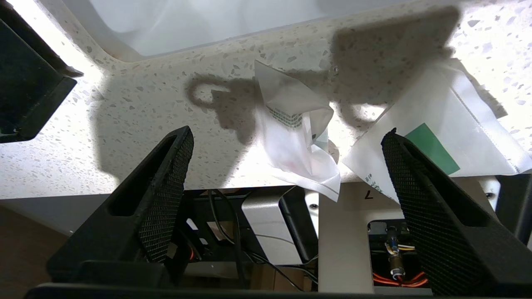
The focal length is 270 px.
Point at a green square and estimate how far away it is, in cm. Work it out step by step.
Position in the image: (432, 147)
Edges: (414, 129), (450, 173)
Size in pixels = sqrt((450 - 414)^2 + (173 - 129)^2) = 57 px
Real size: about 2.8 cm
Depth = focal length * real size / size in pixels = 270 * 2.8 / 57 = 13.3 cm
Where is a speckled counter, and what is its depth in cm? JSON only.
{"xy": [166, 104], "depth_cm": 17.8}
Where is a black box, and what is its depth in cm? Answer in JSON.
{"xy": [24, 95], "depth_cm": 13.8}
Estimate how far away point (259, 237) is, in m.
0.39
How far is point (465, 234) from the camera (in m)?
0.07
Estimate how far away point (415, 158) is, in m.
0.10
